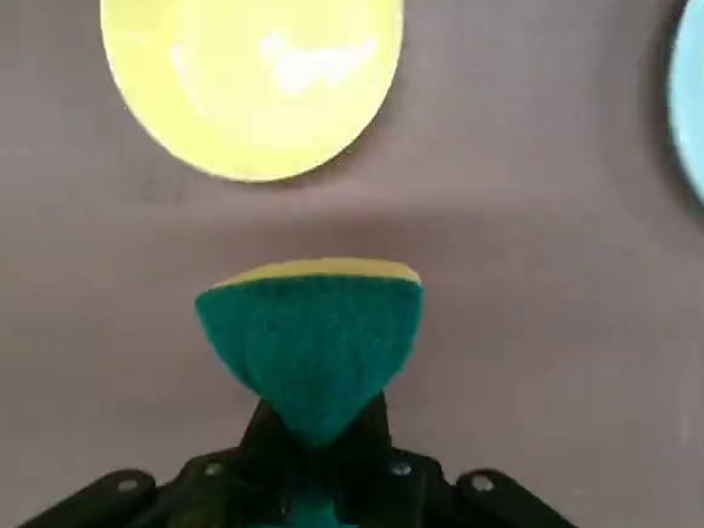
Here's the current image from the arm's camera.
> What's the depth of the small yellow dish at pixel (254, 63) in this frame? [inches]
9
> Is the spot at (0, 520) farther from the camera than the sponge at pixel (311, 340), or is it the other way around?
spot at (0, 520)
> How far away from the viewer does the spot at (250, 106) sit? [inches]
9
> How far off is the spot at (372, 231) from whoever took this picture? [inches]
10
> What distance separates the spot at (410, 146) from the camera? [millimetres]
231
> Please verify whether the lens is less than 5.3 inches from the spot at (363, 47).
Nope
